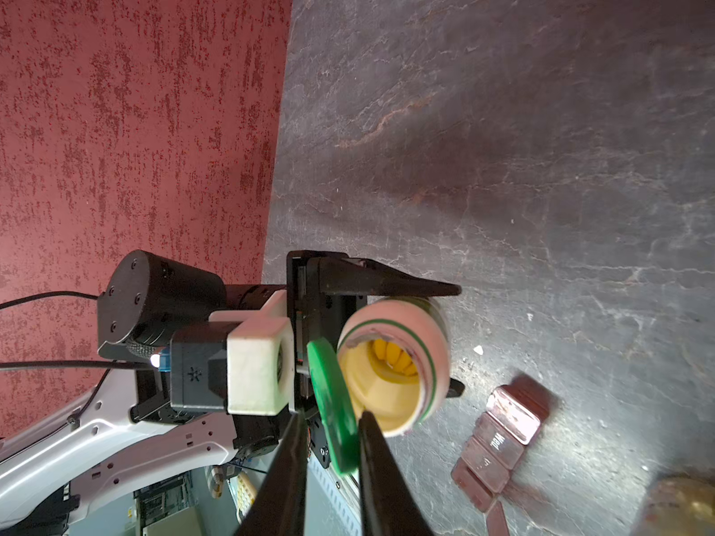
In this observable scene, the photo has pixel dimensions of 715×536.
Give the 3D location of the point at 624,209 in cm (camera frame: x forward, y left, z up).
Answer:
(23.4, -18.8, 3.9)

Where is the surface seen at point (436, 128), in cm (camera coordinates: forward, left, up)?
(34.2, -8.5, 14.5)

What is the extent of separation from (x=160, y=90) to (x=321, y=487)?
2.404 ft

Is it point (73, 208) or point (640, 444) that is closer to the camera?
point (640, 444)

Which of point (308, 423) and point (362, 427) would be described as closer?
point (362, 427)

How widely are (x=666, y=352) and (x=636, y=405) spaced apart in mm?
41

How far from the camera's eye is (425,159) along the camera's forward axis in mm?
353

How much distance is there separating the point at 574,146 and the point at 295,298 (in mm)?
243

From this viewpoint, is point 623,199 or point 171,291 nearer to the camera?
point 171,291

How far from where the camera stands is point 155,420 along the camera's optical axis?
0.817 ft

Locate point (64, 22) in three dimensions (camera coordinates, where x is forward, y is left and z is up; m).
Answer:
(0.408, 0.448, 0.353)

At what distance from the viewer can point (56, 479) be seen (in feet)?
0.839

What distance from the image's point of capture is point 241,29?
56.7 centimetres

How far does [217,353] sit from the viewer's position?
115 mm

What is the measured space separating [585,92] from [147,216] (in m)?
0.672

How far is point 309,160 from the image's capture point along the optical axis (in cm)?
52.9

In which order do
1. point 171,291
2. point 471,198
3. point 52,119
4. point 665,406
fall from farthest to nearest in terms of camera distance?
point 52,119 > point 471,198 > point 665,406 > point 171,291

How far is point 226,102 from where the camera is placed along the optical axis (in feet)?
1.933

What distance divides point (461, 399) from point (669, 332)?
0.174 meters

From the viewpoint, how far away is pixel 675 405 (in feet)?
0.730

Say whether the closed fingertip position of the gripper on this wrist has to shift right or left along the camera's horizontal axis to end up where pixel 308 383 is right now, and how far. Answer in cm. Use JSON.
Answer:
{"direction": "left", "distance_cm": 2.1}

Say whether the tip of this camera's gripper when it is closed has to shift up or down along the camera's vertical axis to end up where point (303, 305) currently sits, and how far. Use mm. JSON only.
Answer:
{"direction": "up", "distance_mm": 26}

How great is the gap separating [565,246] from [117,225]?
68.6 cm

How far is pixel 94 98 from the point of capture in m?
0.456

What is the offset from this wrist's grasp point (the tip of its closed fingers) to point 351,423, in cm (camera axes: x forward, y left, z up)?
(-0.8, -0.9, 0.7)

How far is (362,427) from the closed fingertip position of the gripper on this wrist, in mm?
15

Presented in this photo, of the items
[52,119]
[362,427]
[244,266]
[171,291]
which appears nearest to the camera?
[362,427]
